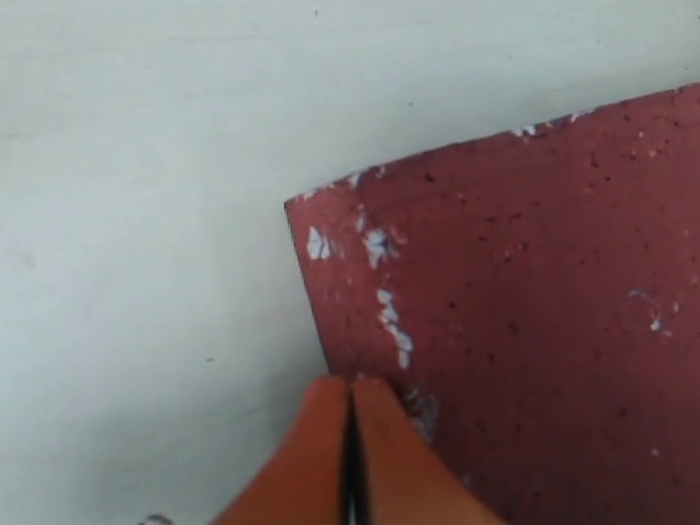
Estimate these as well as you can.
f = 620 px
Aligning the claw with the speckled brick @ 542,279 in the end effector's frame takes 3.6 centimeters to the right and 2.7 centimeters up.
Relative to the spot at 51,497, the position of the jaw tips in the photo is higher.
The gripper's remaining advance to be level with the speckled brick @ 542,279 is 0.8 centimeters.
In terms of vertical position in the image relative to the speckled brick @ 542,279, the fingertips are further down.
